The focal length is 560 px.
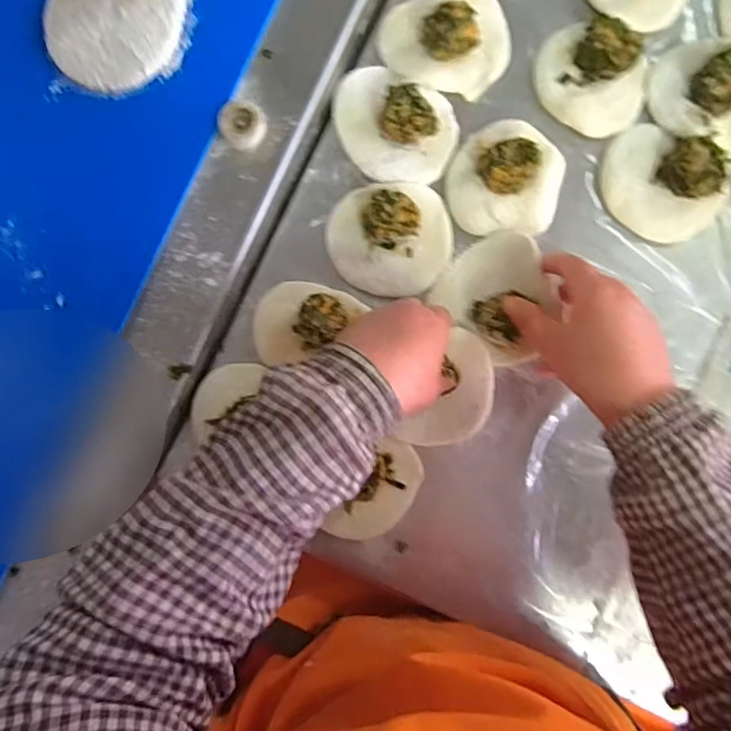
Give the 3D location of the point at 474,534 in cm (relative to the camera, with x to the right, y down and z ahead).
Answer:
(8.4, 13.1, 43.2)

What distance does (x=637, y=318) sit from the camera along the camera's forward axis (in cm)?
36.0

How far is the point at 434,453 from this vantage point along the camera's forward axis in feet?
1.439

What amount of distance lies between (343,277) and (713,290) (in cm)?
29.7

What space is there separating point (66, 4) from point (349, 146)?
21.9cm

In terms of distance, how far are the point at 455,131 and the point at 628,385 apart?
24.4 centimetres

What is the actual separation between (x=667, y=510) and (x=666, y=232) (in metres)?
0.239

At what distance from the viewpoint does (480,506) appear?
434mm

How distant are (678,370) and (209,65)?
0.434m

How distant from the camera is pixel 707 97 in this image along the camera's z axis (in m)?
0.433

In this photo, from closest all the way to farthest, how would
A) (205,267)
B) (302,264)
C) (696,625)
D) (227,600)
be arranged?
(227,600) → (696,625) → (205,267) → (302,264)

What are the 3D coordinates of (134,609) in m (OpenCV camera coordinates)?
(-0.104, 0.109, 0.251)

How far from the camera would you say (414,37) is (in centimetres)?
44.4

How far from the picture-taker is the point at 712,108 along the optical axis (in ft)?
1.435

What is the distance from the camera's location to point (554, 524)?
44.0 centimetres

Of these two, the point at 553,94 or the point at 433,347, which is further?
the point at 553,94

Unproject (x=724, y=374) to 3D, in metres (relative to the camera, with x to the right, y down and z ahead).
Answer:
(0.288, 0.007, 0.449)

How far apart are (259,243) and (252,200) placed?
0.036 metres

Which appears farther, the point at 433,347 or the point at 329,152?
the point at 329,152

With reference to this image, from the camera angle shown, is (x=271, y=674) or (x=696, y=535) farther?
(x=271, y=674)

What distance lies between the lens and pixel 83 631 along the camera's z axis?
9.71 inches

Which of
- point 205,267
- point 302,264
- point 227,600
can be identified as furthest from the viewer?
point 302,264

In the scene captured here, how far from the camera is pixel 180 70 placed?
40.3 centimetres
